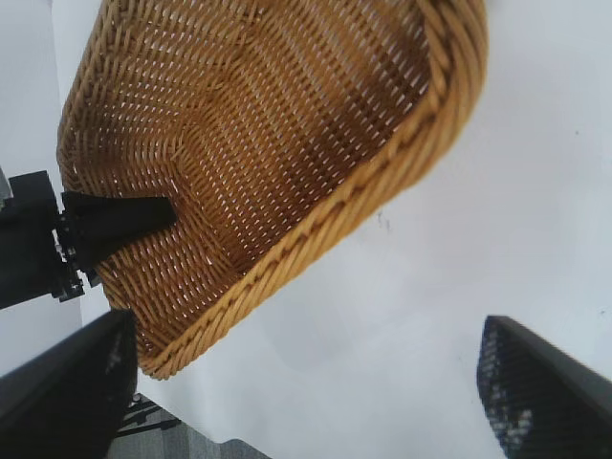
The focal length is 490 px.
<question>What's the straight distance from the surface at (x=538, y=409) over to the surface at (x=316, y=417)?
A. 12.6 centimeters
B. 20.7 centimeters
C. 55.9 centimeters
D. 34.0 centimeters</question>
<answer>D</answer>
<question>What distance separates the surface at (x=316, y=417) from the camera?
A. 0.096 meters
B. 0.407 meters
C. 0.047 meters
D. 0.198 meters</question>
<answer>B</answer>
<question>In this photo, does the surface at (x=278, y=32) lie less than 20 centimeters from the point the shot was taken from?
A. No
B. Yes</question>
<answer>A</answer>
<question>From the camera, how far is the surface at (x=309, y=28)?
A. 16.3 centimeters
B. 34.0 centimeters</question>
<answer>B</answer>
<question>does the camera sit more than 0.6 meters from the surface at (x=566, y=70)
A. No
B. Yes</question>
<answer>A</answer>
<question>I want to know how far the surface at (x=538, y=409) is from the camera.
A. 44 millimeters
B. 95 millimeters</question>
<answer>B</answer>
